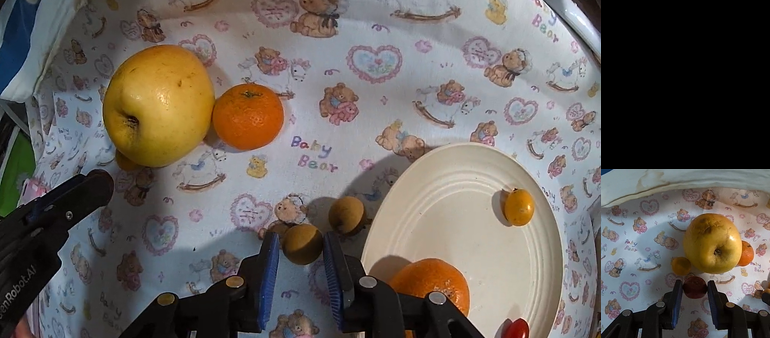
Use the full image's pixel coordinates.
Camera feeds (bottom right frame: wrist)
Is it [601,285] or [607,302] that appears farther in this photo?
[601,285]

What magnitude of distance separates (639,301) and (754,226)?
0.23 m

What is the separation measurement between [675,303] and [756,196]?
0.18 meters

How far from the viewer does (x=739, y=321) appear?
2.25 inches

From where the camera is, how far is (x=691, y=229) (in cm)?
14.7

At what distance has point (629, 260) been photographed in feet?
0.61

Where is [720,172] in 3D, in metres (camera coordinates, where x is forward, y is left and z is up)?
(0.073, -0.028, 0.068)

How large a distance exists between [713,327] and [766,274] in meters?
0.16

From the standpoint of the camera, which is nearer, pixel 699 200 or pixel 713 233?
pixel 713 233

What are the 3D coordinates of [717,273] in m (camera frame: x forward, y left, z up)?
(0.154, -0.045, -0.028)

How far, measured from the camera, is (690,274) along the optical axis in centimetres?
18.4

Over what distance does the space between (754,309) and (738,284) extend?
5.6 centimetres

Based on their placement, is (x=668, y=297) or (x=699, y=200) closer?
(x=668, y=297)

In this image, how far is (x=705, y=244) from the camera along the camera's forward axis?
0.13 m

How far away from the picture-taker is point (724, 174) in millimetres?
74

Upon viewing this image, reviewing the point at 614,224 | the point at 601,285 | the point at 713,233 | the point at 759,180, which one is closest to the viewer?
the point at 759,180

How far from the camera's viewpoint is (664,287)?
16.7 cm

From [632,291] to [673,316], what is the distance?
0.11 m

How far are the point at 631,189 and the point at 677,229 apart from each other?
124 mm

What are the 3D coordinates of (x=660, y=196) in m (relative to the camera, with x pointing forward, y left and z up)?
(0.163, 0.041, 0.091)

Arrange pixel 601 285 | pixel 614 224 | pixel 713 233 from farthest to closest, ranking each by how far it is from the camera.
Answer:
pixel 614 224
pixel 601 285
pixel 713 233

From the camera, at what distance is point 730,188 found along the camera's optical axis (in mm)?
133

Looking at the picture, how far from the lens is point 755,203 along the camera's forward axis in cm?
14.0
